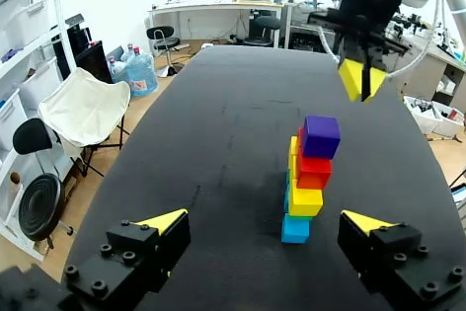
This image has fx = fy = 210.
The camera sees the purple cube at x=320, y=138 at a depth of 18 centimetres.
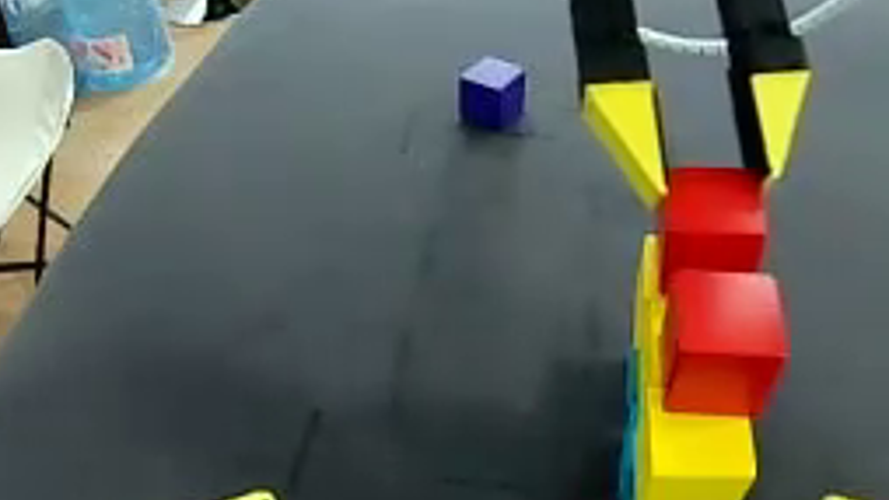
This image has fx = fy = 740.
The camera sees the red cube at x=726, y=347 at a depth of 19 centimetres.
